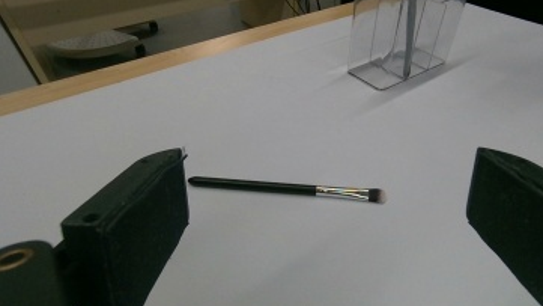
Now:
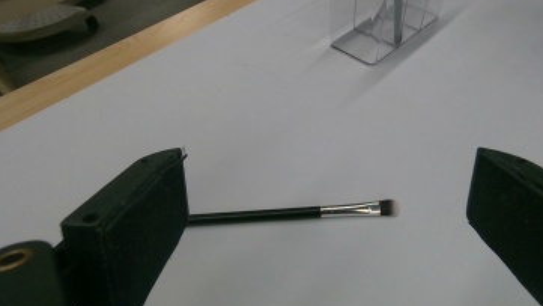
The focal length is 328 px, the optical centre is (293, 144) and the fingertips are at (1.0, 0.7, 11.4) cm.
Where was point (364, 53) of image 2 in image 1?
[376, 81]
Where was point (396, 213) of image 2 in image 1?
[383, 200]
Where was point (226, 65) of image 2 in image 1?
[253, 76]
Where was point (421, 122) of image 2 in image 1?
[418, 137]
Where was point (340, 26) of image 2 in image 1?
[358, 59]
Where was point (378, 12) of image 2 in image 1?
[389, 53]
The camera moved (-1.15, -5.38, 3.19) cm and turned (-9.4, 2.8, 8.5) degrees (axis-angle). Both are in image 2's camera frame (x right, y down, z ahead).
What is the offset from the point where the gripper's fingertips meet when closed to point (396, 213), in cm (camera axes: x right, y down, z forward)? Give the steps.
Match in image 1: (383, 200)
Lens distortion: small
Corrected for the turn = (383, 200) rotated by (9.4, -2.8, -8.5) degrees = (368, 133)
Parallax in y = 133 - 213 = -80 px
Pixels from centre = 133 - 144 = -11 px
Depth = (focal length * move down - pixels from centre * move ahead) / parallax = (328 * (-5.38) - (-11) * 3.19) / (-80) = (-1764.64 - (-35.09)) / (-80) = -1729.55 / (-80) = 21.6 cm
Right of the camera = (x - centre x) * depth / focal length = (396 - 293) * 21.6 / 328 = 6.8 cm
Down from the camera = (y - centre y) * depth / focal length = (213 - 144) * 21.6 / 328 = 4.5 cm
From the fingertips = (right, down, depth) - fingertips = (6.8, 4.5, 21.6) - (1.0, 0.7, 11.4) = (5.8, 3.8, 10.2) cm
Between the fingers? no
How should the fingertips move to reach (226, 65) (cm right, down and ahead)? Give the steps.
Match in image 1: (253, 76)
Lens distortion: small
Corrected for the turn = (253, 76) rotated by (9.4, -2.8, -8.5) degrees = (220, 25)
Parallax in y = 25 - 65 = -40 px
Pixels from centre = 25 - 144 = -119 px
Depth = (focal length * move down - pixels from centre * move ahead) / parallax = (328 * (-5.38) - (-119) * 3.19) / (-40) = (-1764.64 - (-379.61)) / (-40) = -1385.03 / (-40) = 34.6 cm
Right of the camera = (x - centre x) * depth / focal length = (226 - 293) * 34.6 / 328 = -7.1 cm
Down from the camera = (y - centre y) * depth / focal length = (65 - 144) * 34.6 / 328 = -8.3 cm
From the fingertips = (right, down, depth) - fingertips = (-7.1, -8.3, 34.6) - (1.0, 0.7, 11.4) = (-8.1, -9.0, 23.2) cm
Between the fingers? no
